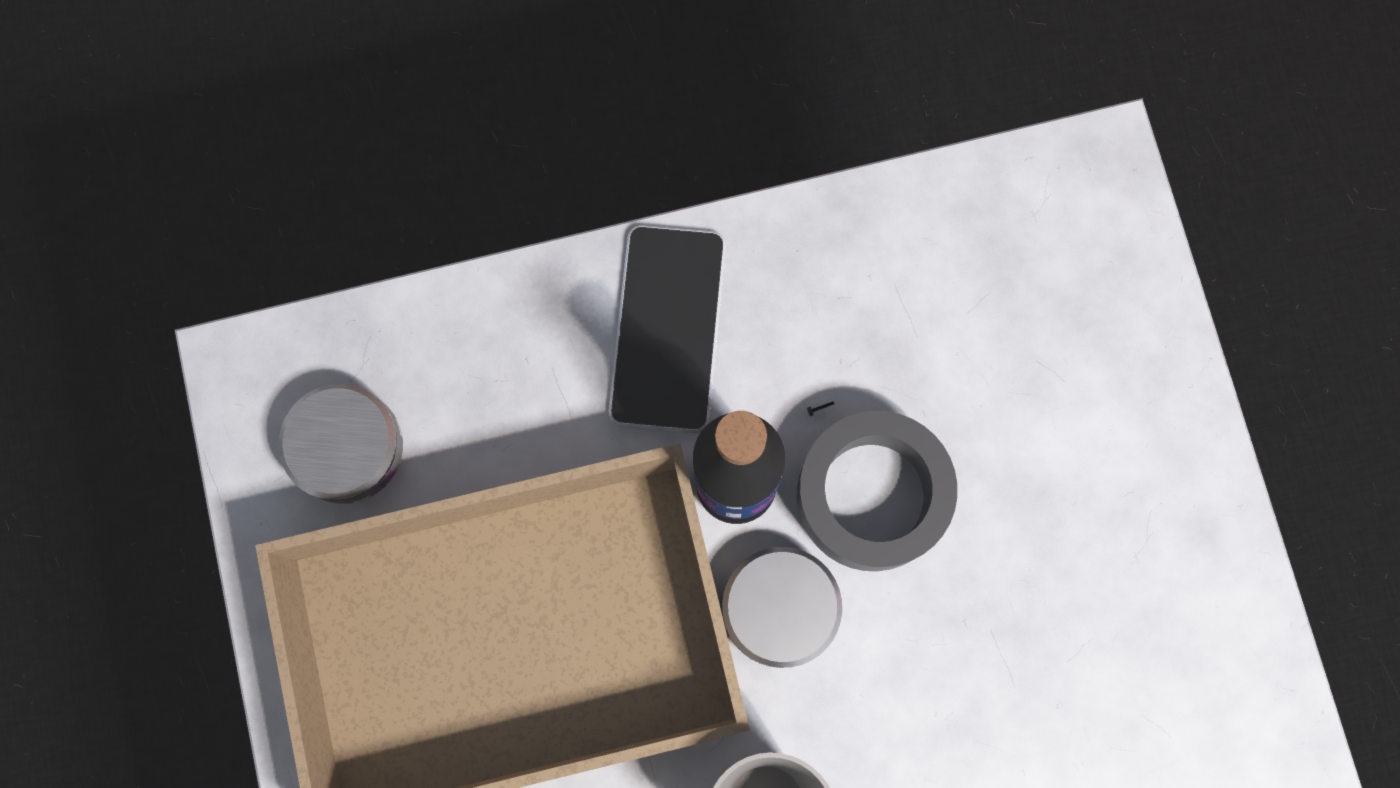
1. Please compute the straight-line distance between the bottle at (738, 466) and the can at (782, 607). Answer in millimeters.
189mm
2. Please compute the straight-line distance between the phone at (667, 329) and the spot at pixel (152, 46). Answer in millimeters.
1227mm
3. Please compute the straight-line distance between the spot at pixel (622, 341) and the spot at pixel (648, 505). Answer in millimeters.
124mm
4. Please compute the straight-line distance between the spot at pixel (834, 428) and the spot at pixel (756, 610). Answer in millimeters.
140mm
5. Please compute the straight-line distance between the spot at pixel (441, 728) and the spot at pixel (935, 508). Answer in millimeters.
386mm
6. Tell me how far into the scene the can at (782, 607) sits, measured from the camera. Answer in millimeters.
1033mm
